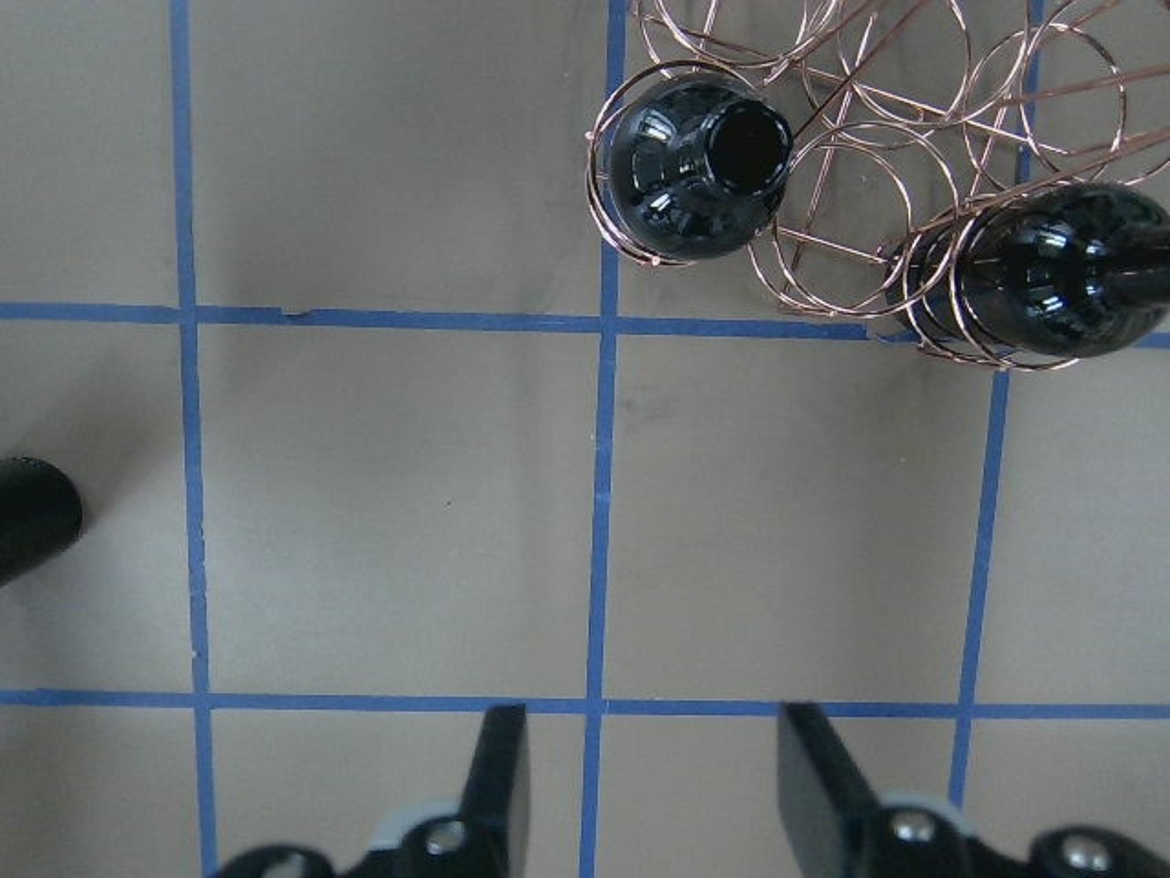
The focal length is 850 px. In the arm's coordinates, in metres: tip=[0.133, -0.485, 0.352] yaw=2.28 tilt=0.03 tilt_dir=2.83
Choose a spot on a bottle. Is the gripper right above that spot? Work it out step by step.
Bottle: at (697, 156)
Where the gripper would land: (595, 479)
Gap right in the image ≈ 0.025 m
Gap up in the image ≈ 0.131 m
Image right, in the arm's axes = (cos(yaw), sin(yaw)) = (cos(2.28), sin(2.28)) = (-0.651, 0.759)
Image up, in the arm's axes = (-sin(yaw), cos(yaw)) = (-0.759, -0.651)
Move = gap right · image right + gap up · image up = 0.025 · (-0.651, 0.759) + 0.131 · (-0.759, -0.651) = (-0.116, -0.066) m
Goal = tip + move = (0.133, -0.485) + (-0.116, -0.066) = (0.017, -0.551) m
Distance to move = √((-0.116)² + (-0.066)²) = 0.133 m
Lined up (within 0.02 m)? 0.133 ≥ 0.02, so no
